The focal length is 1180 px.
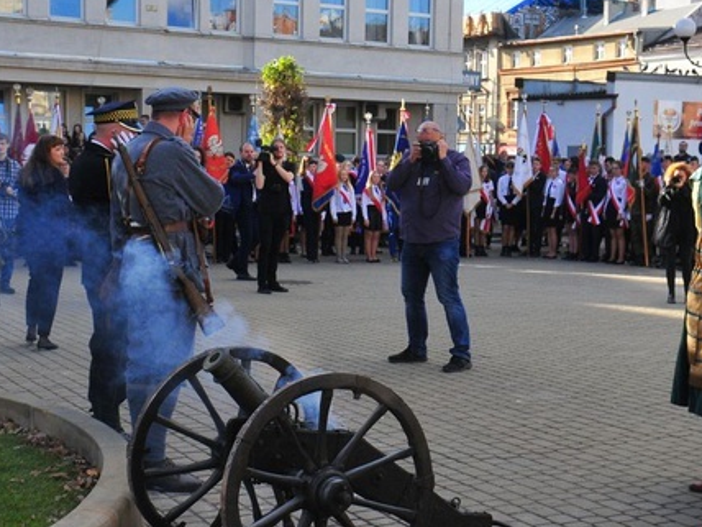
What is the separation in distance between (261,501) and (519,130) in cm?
1927

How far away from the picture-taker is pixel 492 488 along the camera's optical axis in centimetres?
631

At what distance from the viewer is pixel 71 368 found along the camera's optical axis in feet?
31.9

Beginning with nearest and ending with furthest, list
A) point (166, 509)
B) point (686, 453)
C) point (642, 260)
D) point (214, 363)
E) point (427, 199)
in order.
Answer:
point (214, 363) < point (166, 509) < point (686, 453) < point (427, 199) < point (642, 260)

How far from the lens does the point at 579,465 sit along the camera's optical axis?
269 inches

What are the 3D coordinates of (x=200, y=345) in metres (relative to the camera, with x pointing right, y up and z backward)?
(-1.21, -0.66, -9.52)

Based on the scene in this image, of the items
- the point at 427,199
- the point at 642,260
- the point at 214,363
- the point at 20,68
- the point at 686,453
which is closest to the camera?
the point at 214,363

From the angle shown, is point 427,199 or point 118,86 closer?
point 427,199

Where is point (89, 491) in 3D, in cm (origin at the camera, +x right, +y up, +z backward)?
(-122, -106, -550)

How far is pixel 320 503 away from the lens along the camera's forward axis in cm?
455

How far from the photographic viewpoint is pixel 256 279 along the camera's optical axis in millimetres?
17355

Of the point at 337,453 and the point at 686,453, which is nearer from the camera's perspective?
the point at 337,453

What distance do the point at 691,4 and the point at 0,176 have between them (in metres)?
67.2

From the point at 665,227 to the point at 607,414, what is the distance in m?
2.24

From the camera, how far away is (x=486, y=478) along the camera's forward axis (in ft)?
21.3

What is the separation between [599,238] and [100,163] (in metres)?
16.0

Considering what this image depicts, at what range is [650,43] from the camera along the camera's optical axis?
70212mm

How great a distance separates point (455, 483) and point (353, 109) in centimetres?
3208

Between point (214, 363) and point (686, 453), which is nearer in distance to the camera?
point (214, 363)

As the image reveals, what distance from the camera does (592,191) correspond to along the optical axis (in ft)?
71.3

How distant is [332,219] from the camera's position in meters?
21.8

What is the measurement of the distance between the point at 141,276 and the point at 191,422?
1.74 m

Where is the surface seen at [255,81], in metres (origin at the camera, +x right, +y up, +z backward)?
(-2.80, 5.32, -34.74)
